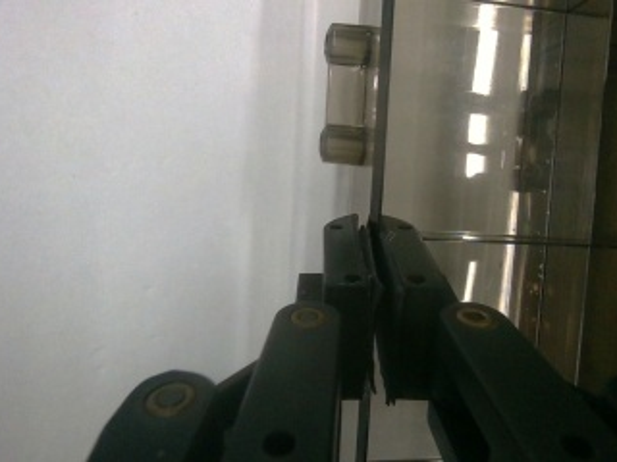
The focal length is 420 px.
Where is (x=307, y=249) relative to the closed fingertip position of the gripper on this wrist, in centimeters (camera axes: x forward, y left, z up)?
(3.9, 1.4, 0.0)

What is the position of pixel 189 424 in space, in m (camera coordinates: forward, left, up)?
(0.053, 0.015, -0.024)

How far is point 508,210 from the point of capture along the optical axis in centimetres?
16.7

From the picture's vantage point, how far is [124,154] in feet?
0.45

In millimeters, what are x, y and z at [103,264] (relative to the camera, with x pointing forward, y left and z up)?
(138, 66, -11)

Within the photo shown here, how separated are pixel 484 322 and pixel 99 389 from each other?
127 millimetres

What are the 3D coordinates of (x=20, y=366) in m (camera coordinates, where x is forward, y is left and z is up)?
(0.135, 0.091, -0.043)

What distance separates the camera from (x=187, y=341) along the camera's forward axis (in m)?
0.14

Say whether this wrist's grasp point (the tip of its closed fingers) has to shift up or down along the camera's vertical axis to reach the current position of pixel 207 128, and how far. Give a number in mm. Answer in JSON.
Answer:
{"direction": "up", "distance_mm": 41}

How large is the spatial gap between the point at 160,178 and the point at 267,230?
0.04 meters

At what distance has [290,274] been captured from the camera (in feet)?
0.49

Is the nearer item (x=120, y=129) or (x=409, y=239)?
(x=409, y=239)

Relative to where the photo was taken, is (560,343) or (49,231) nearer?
(49,231)

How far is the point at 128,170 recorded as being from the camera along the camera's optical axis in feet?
0.45

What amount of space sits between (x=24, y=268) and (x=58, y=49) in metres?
0.07

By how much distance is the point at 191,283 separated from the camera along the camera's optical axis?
0.14m

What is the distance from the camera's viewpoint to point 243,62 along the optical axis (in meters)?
0.14

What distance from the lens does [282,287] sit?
0.492 ft

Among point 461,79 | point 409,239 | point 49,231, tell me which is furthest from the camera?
point 461,79

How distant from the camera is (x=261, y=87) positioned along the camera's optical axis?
0.14m

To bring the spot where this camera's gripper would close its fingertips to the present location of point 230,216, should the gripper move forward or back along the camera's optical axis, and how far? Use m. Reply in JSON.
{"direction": "forward", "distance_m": 0.033}

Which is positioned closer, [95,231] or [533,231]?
[95,231]

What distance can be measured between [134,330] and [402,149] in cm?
11.4

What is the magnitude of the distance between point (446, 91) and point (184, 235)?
11.1 cm

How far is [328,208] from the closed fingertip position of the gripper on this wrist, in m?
0.04

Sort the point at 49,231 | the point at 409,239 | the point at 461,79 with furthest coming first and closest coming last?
the point at 461,79
the point at 49,231
the point at 409,239
